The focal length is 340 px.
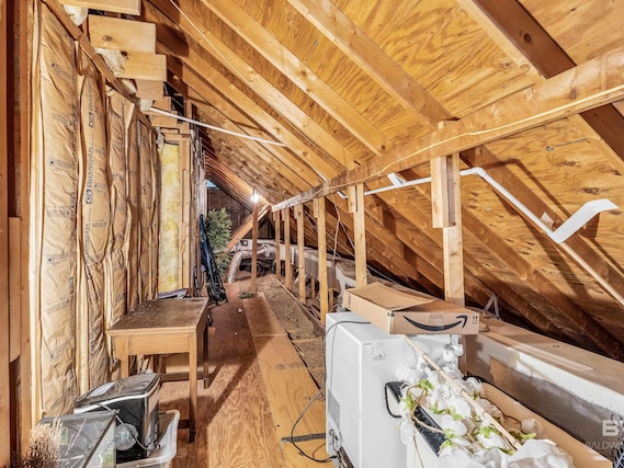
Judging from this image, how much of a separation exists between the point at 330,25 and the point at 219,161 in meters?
6.08

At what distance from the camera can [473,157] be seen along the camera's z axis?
5.35 ft

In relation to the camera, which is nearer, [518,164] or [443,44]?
[443,44]

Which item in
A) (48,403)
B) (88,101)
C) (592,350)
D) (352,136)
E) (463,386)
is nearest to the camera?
(463,386)

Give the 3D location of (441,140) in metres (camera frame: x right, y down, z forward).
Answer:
(0.59, -0.42, 1.49)

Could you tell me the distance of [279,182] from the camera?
197 inches

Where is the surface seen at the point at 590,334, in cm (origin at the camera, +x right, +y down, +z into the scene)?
(214, 77, 249)

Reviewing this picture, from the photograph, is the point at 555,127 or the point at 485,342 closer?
the point at 555,127

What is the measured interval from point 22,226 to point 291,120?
5.21ft

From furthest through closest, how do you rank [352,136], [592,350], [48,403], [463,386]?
[592,350]
[352,136]
[48,403]
[463,386]

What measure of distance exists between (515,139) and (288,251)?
4776 millimetres

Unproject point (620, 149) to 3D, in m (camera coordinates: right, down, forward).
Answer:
(0.96, -0.26, 1.00)

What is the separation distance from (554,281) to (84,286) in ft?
9.23

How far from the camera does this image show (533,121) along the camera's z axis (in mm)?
1019

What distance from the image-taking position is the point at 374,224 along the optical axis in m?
3.39

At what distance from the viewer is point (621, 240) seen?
1446 millimetres

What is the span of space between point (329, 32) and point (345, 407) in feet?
5.35

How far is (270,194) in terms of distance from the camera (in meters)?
6.53

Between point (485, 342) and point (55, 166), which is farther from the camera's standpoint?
point (485, 342)

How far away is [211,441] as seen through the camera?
198 centimetres

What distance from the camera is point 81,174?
5.56 ft

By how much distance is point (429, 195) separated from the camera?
2.17 metres

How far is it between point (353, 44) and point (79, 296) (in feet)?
5.69
